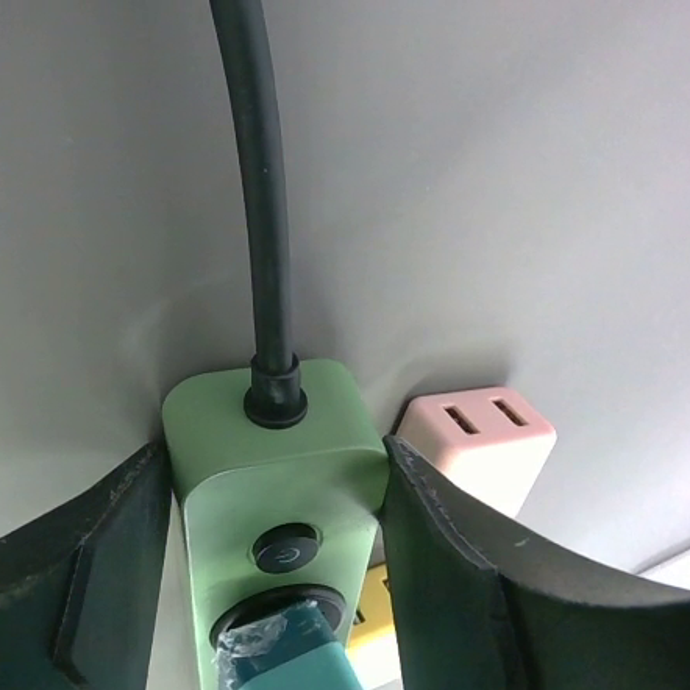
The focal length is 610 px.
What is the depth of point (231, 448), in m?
0.123
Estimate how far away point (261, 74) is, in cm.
8.8
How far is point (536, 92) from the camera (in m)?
0.125
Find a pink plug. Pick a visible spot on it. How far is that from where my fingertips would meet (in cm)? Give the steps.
Where the fingertips would meet: pixel (272, 454), depth ≈ 14.9 cm
Pink plug: pixel (484, 437), depth ≈ 16.4 cm
Ahead = object depth - fingertip depth = 16.4 - 14.9 = 1.5 cm
Right of the fingertips ≈ 5.7 cm
Down from the fingertips ≈ -0.2 cm
Total distance = sqrt(ahead^2 + right^2 + down^2) = sqrt(1.5^2 + 5.7^2 + (-0.2)^2) = 5.9 cm
